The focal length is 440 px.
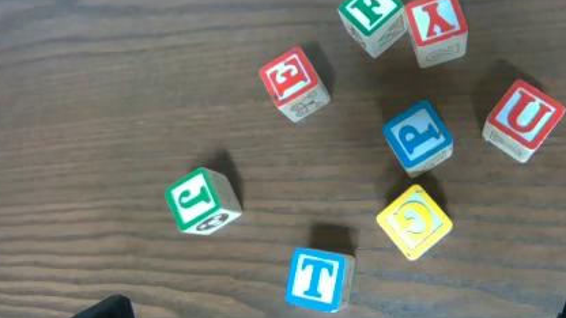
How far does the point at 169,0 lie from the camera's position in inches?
13.84

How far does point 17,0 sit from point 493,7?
38.4cm

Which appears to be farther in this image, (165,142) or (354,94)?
(165,142)

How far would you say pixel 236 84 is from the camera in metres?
0.316

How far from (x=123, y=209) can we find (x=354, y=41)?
0.198 m

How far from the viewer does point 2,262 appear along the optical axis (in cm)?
35.0

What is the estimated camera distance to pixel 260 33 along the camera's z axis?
318 mm

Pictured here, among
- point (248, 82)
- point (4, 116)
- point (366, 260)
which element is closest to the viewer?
point (366, 260)

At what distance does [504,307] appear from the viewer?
228mm

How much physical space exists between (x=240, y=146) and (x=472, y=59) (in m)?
0.161

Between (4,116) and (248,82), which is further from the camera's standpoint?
(4,116)

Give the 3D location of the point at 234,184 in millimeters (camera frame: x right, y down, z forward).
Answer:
(-31, 17, 299)

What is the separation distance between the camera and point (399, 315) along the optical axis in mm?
246

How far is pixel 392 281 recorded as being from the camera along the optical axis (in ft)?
0.824

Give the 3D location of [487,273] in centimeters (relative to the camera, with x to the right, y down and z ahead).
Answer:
(11.5, 6.5, 23.4)

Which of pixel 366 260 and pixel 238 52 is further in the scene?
pixel 238 52

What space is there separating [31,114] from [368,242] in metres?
0.283

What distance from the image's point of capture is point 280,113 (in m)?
0.299

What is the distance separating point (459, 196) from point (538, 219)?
4.5cm

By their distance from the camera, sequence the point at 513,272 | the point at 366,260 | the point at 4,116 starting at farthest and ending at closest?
the point at 4,116 > the point at 366,260 > the point at 513,272

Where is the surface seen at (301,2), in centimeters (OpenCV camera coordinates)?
(1.4, -11.0, 31.2)

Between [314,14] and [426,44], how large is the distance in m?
0.093

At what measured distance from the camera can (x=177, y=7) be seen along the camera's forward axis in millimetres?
348
